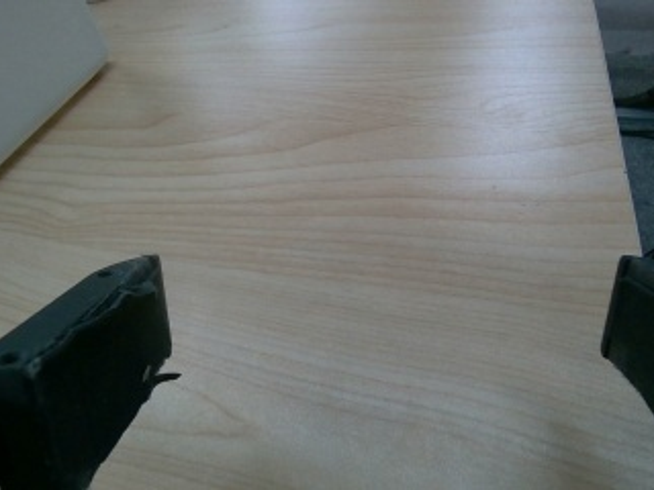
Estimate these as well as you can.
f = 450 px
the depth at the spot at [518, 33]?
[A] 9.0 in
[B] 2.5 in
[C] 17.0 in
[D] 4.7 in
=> A
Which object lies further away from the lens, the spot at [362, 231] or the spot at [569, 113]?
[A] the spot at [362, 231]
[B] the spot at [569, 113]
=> B
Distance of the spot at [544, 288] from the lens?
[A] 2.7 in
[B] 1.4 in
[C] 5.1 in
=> C
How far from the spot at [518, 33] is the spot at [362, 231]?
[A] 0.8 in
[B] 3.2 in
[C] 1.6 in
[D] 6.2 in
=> D
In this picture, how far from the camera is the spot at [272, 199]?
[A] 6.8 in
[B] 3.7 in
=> A
